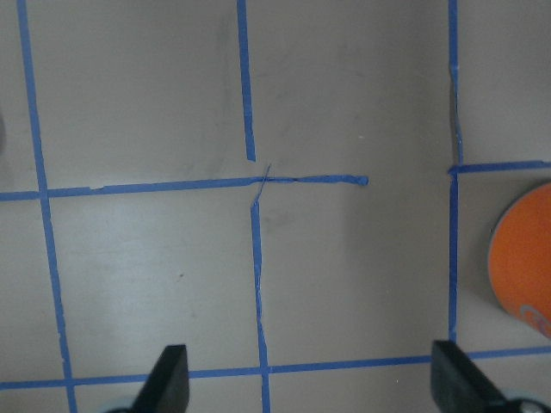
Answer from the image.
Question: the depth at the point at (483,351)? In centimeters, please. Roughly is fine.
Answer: 50 centimeters

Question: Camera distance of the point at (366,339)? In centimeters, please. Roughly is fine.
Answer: 50 centimeters

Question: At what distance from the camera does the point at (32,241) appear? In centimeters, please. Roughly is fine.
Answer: 47 centimeters

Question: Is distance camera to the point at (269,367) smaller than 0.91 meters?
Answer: yep

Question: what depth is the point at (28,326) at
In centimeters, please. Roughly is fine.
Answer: 49 centimeters

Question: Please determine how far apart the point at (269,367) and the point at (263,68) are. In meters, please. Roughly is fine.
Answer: 0.36 meters

